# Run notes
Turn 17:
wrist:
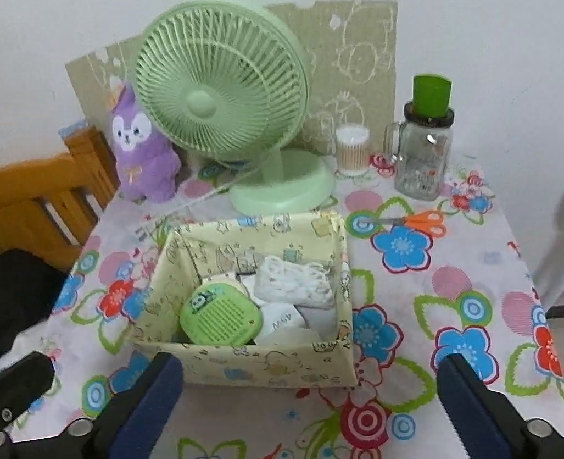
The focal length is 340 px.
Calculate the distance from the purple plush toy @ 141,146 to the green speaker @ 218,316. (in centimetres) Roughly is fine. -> Roughly 35 centimetres in a straight line.
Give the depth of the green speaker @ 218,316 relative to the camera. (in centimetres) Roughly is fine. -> That's 34 centimetres.
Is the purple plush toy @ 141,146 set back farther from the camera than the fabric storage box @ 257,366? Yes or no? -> Yes
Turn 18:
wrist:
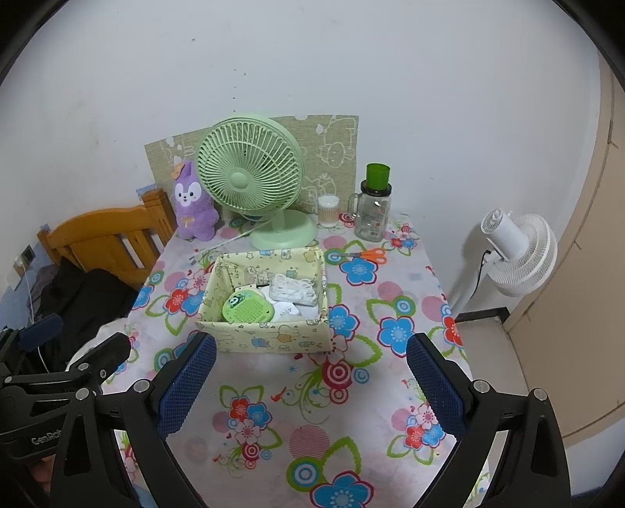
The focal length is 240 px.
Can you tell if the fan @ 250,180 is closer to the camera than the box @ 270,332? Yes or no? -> No
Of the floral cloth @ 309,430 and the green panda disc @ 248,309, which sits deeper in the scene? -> That would be the green panda disc.
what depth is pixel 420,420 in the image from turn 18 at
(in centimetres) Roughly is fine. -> I'd estimate 28 centimetres.
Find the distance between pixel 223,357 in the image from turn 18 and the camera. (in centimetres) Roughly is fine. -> 38 centimetres from the camera.
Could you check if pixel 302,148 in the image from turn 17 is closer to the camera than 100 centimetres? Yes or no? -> Yes
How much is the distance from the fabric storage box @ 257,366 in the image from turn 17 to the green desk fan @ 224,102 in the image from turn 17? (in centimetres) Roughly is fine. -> Close to 26 centimetres.
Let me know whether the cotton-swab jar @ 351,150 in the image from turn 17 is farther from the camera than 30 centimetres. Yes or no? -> Yes
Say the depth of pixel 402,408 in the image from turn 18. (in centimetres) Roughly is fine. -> The depth is 30 centimetres.
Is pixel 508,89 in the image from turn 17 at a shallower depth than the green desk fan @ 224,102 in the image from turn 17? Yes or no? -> No
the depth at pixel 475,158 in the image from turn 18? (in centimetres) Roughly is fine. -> Its depth is about 54 centimetres.
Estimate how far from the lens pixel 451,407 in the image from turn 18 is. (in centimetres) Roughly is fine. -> Maybe 6 centimetres.
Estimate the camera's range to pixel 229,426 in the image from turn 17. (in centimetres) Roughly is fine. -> Around 30 centimetres.
